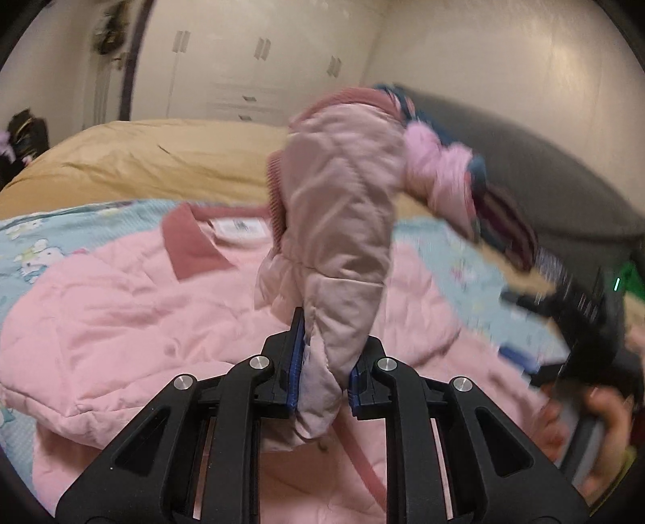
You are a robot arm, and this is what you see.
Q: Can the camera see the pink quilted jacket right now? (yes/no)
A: yes
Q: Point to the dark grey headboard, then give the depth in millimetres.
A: (x=523, y=169), 962mm
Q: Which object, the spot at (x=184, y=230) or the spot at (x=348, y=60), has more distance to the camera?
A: The spot at (x=348, y=60), it's more distant.
